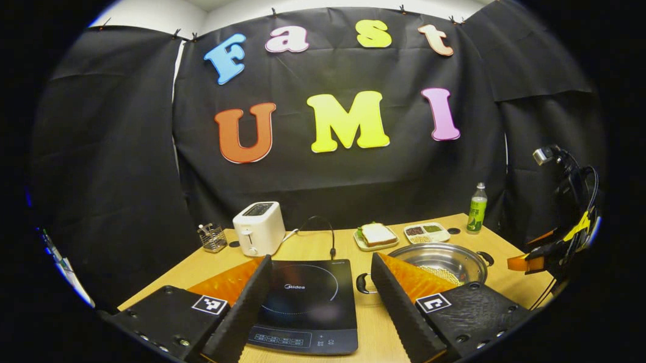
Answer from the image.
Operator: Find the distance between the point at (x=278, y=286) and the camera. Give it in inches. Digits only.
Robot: 14.9
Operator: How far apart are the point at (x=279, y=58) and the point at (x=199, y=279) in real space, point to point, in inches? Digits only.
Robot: 42.0
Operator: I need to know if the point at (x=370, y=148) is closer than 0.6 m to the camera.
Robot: no
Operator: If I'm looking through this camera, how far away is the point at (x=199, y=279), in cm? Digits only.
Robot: 42.7
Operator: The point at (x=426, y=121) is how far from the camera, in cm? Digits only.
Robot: 75.4
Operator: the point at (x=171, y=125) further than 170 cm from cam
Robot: no
